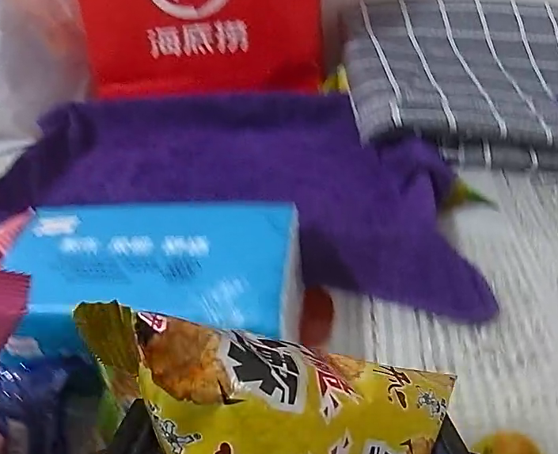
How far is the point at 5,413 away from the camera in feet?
0.646

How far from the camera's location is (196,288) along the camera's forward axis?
0.670 feet

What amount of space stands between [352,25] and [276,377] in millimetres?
465

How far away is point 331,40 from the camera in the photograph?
0.500 metres

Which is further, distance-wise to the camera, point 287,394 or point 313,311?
point 313,311

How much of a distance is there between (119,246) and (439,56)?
1.188ft

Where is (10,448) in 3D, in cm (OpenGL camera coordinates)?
(-13.0, -10.1, -18.9)

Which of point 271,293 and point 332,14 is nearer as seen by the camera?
point 271,293

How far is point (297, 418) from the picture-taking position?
0.276ft

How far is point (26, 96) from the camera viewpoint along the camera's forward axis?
0.447 meters

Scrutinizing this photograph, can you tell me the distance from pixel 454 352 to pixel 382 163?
176mm

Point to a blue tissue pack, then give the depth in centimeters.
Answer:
(160, 261), 21.9 centimeters

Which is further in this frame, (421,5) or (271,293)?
(421,5)

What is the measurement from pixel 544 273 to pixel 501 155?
12.4 cm

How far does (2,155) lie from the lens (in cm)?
47.8

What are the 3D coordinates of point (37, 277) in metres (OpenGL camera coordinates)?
(-0.118, -0.022, -0.217)

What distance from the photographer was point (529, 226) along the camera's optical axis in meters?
0.326

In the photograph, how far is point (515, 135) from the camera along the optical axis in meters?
0.352
